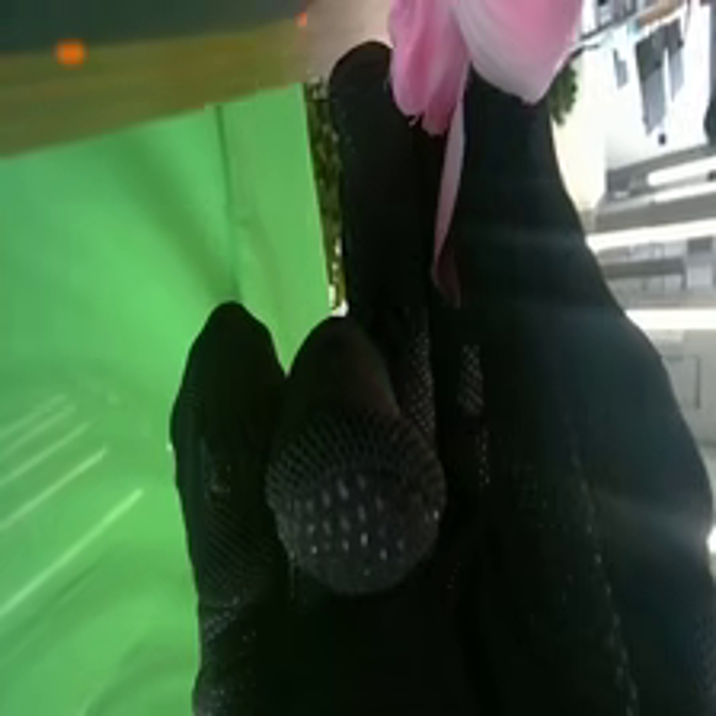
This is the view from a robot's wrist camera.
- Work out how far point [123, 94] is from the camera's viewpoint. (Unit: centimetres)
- around 26.2 cm
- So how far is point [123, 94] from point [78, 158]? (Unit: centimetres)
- around 81.5 cm
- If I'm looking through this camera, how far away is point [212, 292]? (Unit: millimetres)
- around 1150 mm
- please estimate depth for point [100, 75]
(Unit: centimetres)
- around 22.6 cm
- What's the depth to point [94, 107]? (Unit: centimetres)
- around 25.7 cm
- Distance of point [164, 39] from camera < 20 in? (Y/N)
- Y
